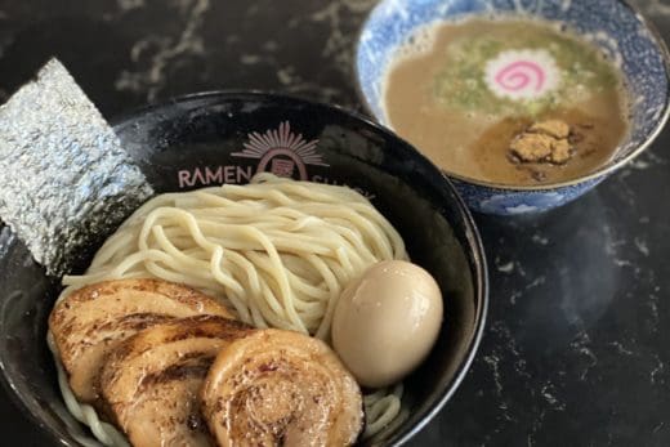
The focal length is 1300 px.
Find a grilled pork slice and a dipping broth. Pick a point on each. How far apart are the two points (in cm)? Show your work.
Grilled pork slice: pixel (116, 322), depth: about 55.0 cm
Dipping broth: pixel (508, 101), depth: about 69.6 cm
Offset across the image: about 21.5 cm
Depth offset = 69.6 - 55.0 = 14.6 cm
Straight-line distance = sqrt(offset across the image^2 + depth offset^2) = sqrt(21.5^2 + 14.6^2) = 26.0 cm
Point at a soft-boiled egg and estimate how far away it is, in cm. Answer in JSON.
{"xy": [387, 322], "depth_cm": 53.6}
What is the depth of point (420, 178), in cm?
57.9
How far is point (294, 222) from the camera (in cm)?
59.2
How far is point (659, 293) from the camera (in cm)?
64.0
